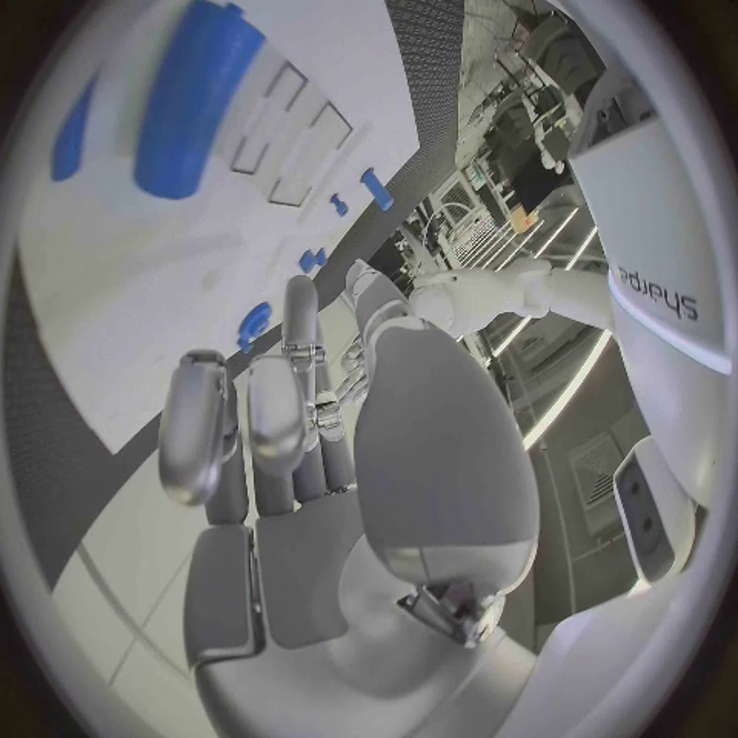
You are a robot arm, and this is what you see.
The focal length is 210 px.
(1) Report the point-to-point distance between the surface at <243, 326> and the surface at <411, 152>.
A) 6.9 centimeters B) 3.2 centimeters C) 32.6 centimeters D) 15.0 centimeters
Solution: C
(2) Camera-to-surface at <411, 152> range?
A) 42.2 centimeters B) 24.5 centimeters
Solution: B
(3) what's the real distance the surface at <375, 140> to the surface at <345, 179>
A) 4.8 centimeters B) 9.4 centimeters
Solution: A
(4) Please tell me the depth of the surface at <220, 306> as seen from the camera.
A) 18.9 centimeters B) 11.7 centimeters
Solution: A
